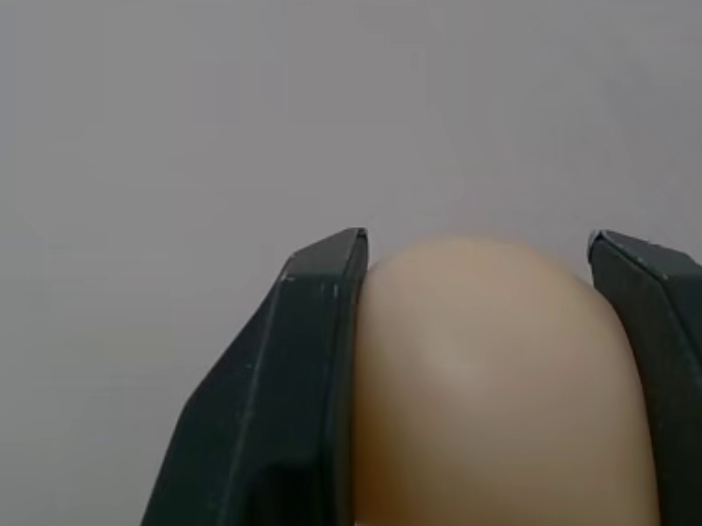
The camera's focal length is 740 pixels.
i need the depth for pixel (508, 275)
Roughly is fine.
Answer: 81 millimetres
So how far away from us is the pale orange loose egg at (501, 422) in this picture? Roughly is fine.
Answer: 70 millimetres
What's the range from the camera to pixel (447, 435)? Roughly is fine.
Answer: 72 millimetres
Estimate the camera's range to pixel (643, 485). Roughly is fine.
Answer: 71 millimetres
What is the depth value of pixel (514, 394)? Roughly is fine.
Answer: 71 millimetres
Is the gap between the camera and pixel (471, 504) smaller than 100 millimetres? Return a boolean.
Answer: True
depth of pixel (282, 392)
Roughly is fine.
Answer: 66 millimetres
